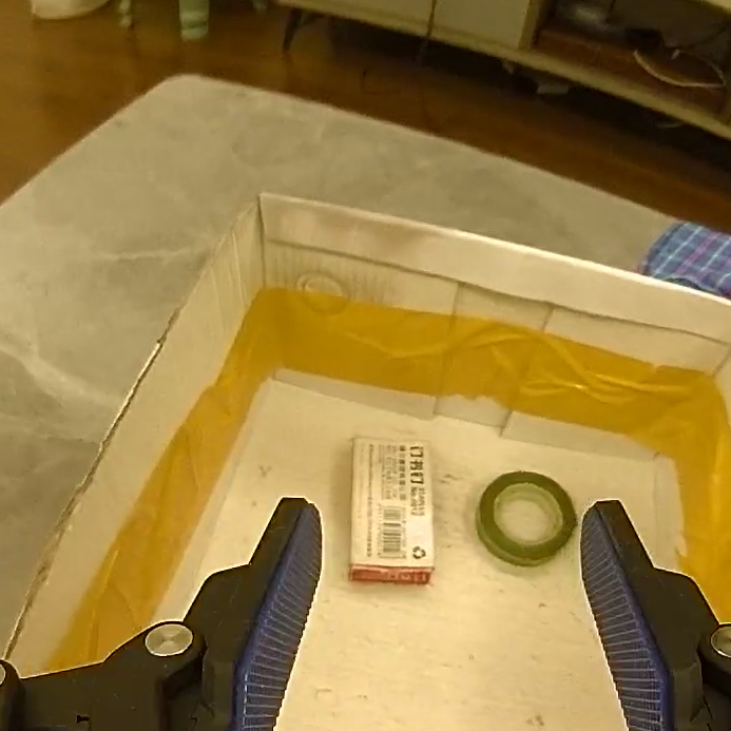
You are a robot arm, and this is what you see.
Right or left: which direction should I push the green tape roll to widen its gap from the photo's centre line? right
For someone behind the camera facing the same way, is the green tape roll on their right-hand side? yes
